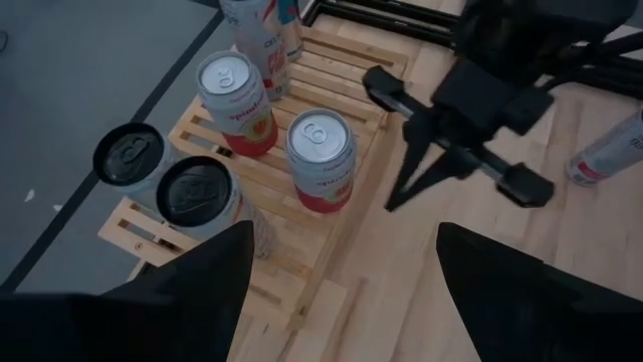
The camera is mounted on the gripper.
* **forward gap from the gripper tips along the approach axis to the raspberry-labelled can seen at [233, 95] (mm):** 221
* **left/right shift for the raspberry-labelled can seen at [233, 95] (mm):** 96 to the left
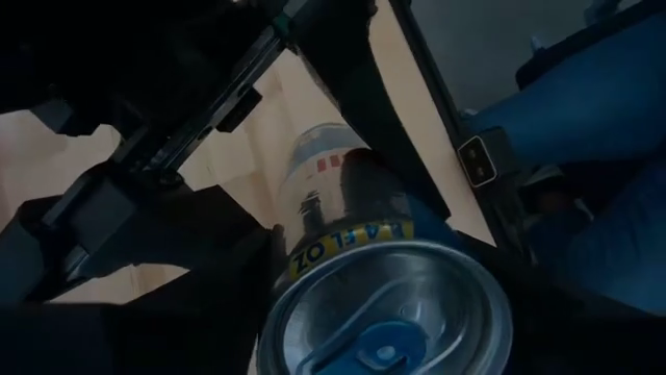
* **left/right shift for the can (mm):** 4 to the right
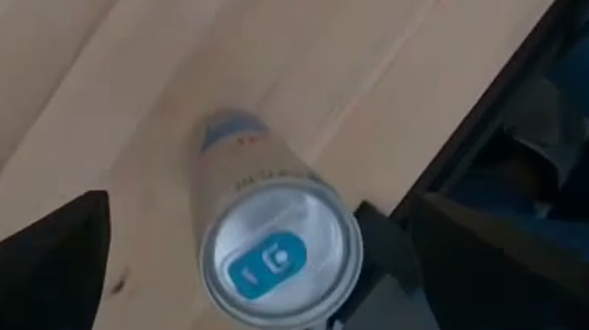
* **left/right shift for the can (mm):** 9 to the right
